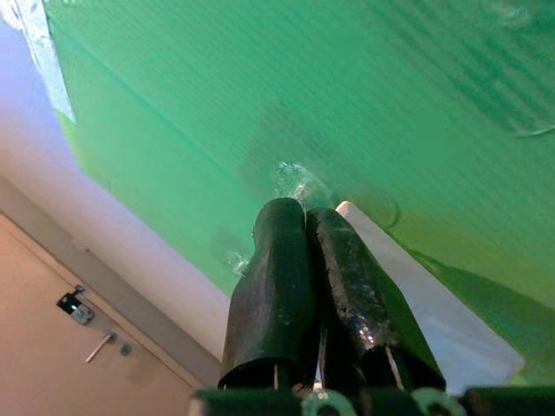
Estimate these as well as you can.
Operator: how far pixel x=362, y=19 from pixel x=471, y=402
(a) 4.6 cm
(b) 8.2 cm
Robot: b
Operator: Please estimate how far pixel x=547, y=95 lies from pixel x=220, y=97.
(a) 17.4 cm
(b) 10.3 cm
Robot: b
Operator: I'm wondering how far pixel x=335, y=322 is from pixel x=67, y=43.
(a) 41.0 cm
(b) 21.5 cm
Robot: b
